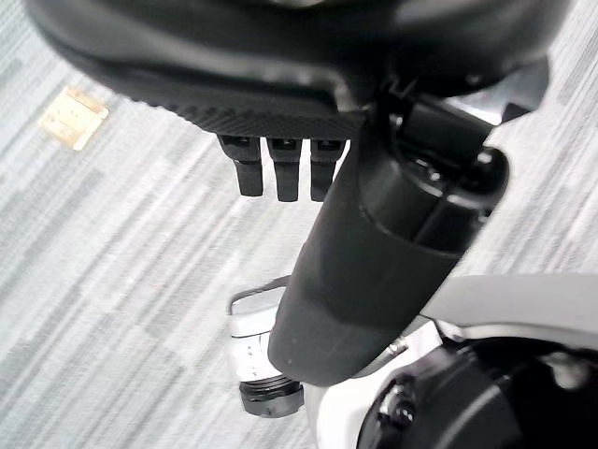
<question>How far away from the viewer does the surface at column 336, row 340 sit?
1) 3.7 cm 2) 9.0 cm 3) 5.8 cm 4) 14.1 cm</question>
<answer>2</answer>
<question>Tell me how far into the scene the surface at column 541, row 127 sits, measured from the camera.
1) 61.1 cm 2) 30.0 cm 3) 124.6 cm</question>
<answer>1</answer>
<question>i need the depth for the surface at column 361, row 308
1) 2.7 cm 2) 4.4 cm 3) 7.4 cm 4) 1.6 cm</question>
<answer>3</answer>
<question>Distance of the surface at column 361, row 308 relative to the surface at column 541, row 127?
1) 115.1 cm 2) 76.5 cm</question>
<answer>2</answer>
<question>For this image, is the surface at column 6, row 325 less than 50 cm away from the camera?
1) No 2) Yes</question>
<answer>1</answer>
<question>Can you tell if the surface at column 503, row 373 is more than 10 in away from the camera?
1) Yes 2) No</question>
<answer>2</answer>
